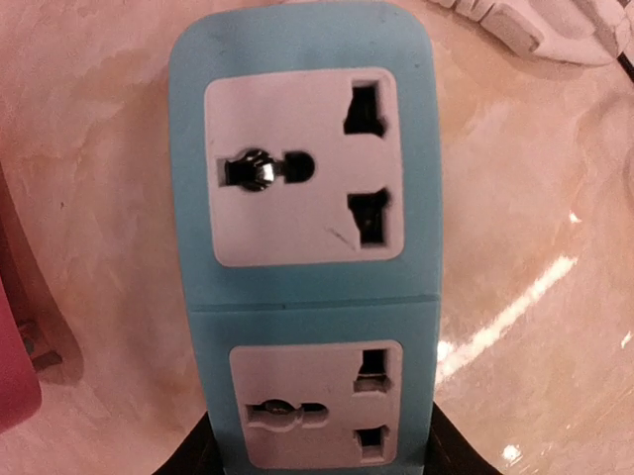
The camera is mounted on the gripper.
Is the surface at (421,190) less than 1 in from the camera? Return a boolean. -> False
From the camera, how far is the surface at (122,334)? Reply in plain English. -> I'd say 3.8 in.
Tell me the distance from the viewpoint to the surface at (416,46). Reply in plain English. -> It's roughly 2.1 in from the lens.
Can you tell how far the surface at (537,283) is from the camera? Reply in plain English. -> That's 3.6 in.
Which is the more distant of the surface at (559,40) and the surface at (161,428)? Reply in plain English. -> The surface at (161,428) sits farther back.
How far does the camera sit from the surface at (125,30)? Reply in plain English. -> I'd estimate 3.2 in.
